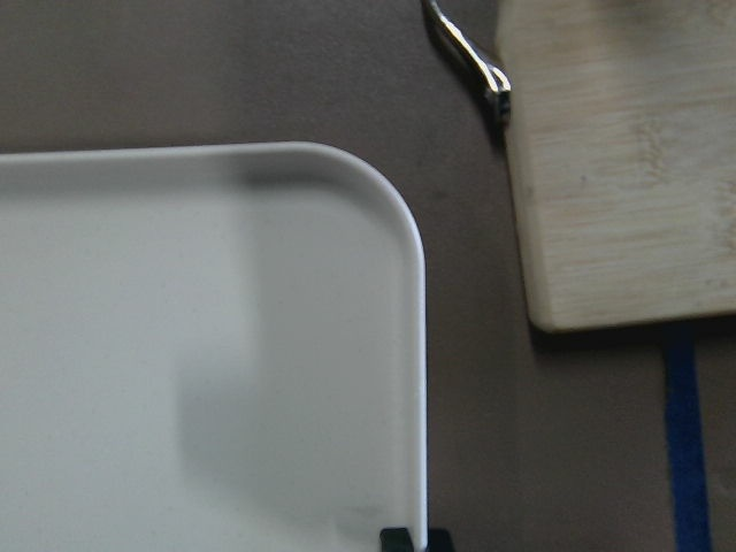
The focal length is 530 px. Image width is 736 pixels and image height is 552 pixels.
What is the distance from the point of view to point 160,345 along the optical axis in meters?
0.158

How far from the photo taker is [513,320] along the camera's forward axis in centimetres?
15.3

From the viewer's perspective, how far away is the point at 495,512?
0.155 metres

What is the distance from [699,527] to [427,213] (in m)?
0.119

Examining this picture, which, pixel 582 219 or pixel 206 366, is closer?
pixel 582 219

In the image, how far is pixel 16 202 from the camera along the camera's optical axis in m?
0.160

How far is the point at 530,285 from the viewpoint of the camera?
143mm

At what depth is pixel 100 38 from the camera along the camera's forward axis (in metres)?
0.159

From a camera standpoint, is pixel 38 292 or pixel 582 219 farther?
pixel 38 292

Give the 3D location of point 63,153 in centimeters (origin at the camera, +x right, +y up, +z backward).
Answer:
(-9.1, 3.6, -15.8)

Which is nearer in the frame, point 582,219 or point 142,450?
point 582,219

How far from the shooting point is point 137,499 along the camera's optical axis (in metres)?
0.158

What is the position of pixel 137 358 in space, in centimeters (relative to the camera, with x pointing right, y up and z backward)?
(-6.9, -2.5, -15.8)

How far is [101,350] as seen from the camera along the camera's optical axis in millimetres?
159

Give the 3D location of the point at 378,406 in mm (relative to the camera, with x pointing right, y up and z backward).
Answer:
(3, -39, -155)

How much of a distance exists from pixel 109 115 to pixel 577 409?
0.535 feet

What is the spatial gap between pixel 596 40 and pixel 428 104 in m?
0.046

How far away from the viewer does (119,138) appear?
0.524ft

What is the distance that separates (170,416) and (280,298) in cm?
4.8

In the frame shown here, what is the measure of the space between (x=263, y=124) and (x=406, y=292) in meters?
0.065

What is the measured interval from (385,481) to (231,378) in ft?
0.178
